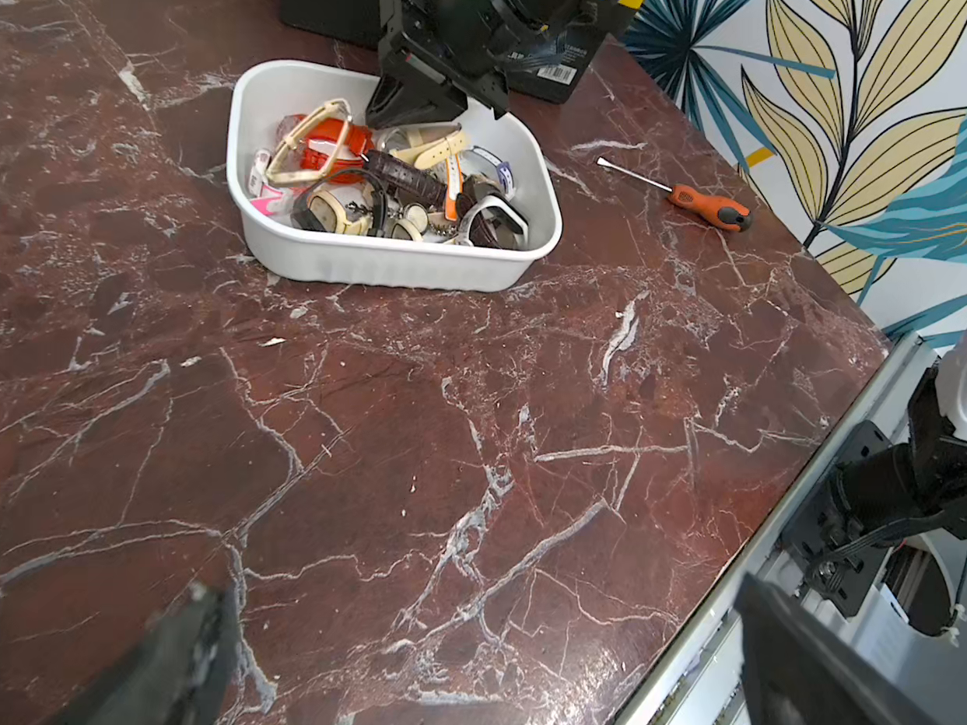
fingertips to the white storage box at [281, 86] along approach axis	359 mm
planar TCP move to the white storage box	153 mm to the left, then 51 mm up
